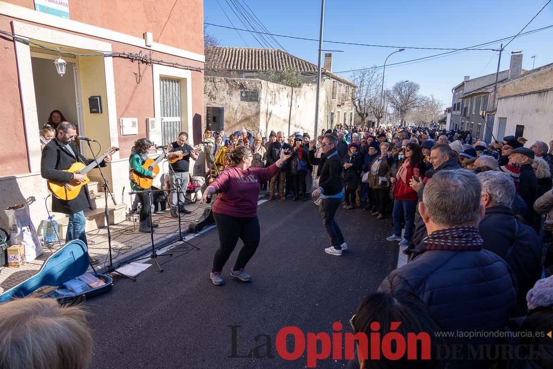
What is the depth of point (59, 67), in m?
5.832
